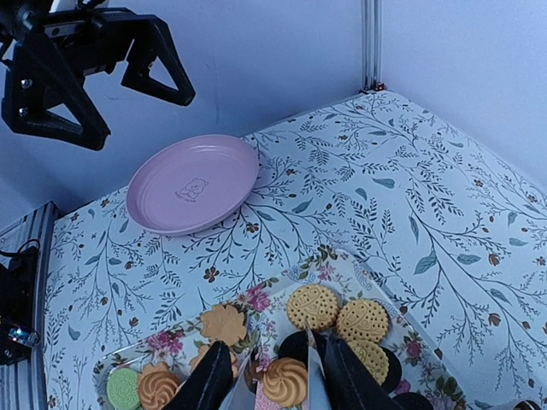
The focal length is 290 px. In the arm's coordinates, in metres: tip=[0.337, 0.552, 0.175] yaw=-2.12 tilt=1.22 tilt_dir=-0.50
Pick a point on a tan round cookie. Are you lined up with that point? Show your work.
Tan round cookie: pixel (312, 303)
Going straight down, the gripper lands at: (303, 395)
Error right in the image ≈ 0.012 m
Error up in the image ≈ 0.085 m
Image right, in the arm's axes = (cos(yaw), sin(yaw)) = (cos(-2.12), sin(-2.12)) = (-0.522, -0.853)
Image up, in the arm's axes = (-sin(yaw), cos(yaw)) = (0.853, -0.522)
Move = error right × image right + error up × image up = 0.012 × (-0.522, -0.853) + 0.085 × (0.853, -0.522) = (0.066, -0.055) m
Target = tip + move = (0.337, 0.552) + (0.066, -0.055) = (0.403, 0.497) m
Distance to move = √(0.066² + (-0.055)²) = 0.086 m
Lined up (within 0.02 m)? 0.086 ≥ 0.02, so no
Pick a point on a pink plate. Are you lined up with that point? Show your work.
Pink plate: pixel (197, 181)
Going straight down, the gripper lands at: (303, 395)
Error right in the image ≈ -0.135 m
Error up in the image ≈ 0.287 m
Image right, in the arm's axes = (cos(yaw), sin(yaw)) = (cos(-2.12), sin(-2.12)) = (-0.522, -0.853)
Image up, in the arm's axes = (-sin(yaw), cos(yaw)) = (0.853, -0.522)
Move = error right × image right + error up × image up = -0.135 × (-0.522, -0.853) + 0.287 × (0.853, -0.522) = (0.315, -0.035) m
Target = tip + move = (0.337, 0.552) + (0.315, -0.035) = (0.652, 0.517) m
Distance to move = √(0.315² + (-0.035)²) = 0.317 m
Lined up (within 0.02 m)? 0.317 ≥ 0.02, so no
